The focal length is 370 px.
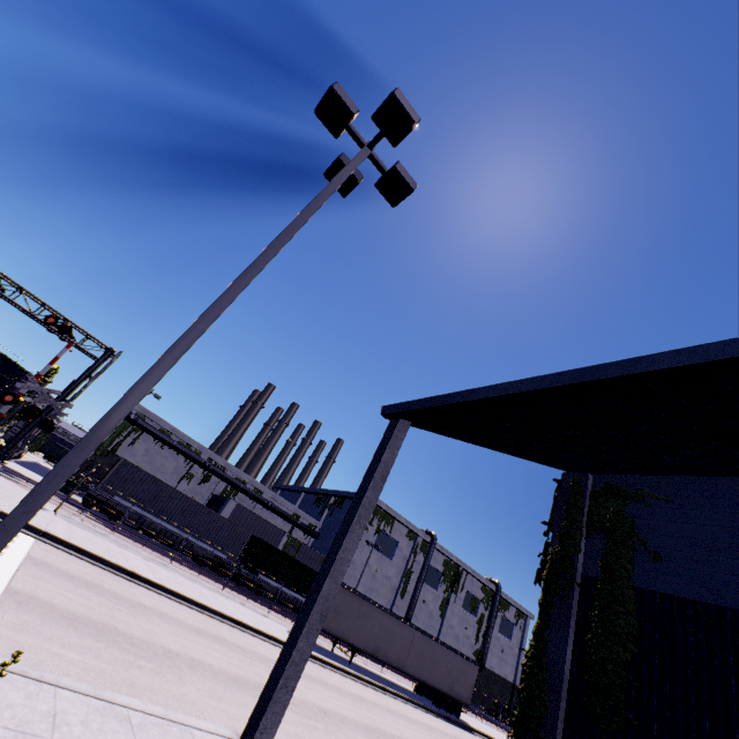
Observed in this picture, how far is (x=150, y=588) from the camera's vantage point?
593 inches

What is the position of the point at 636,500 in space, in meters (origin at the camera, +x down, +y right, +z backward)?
(2.98, 6.07, -8.39)

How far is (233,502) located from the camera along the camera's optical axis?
135 ft

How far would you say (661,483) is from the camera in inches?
328

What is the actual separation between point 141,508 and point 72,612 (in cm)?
2283

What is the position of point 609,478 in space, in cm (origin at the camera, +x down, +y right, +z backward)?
(271, 596, -919)

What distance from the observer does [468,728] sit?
25797mm

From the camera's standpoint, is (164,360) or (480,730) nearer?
(164,360)

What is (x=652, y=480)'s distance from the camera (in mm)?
8469

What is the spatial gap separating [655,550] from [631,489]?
1.46 m

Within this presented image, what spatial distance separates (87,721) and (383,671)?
1402 inches

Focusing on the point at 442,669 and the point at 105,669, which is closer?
the point at 105,669

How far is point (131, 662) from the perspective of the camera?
779 cm

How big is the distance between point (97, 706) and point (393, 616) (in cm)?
2467

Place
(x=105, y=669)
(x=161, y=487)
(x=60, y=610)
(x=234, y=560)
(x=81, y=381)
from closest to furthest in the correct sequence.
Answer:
(x=105, y=669) → (x=60, y=610) → (x=81, y=381) → (x=161, y=487) → (x=234, y=560)

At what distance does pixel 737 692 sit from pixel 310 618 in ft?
22.3

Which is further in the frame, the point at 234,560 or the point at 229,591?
the point at 234,560

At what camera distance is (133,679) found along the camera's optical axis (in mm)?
7121

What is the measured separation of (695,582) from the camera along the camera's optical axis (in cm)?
686

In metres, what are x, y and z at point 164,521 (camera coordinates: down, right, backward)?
(11.91, -16.08, -28.98)

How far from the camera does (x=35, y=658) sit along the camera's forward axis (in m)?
6.03

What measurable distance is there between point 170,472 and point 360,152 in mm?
48176

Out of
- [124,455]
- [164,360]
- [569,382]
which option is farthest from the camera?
[124,455]
